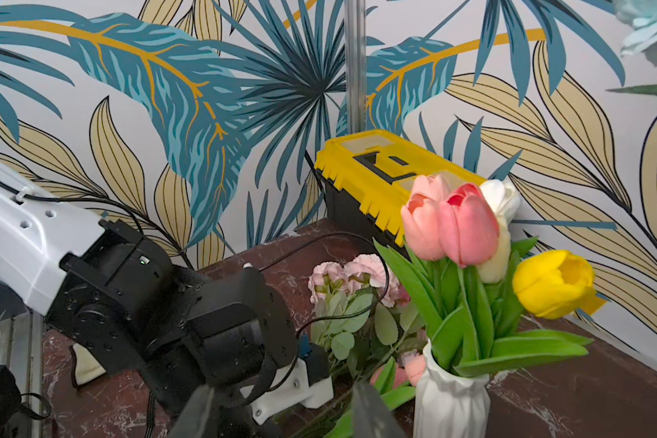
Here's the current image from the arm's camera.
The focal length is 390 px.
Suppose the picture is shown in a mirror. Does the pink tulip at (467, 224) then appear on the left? yes
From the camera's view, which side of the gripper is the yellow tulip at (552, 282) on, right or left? right
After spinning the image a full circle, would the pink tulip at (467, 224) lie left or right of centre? right
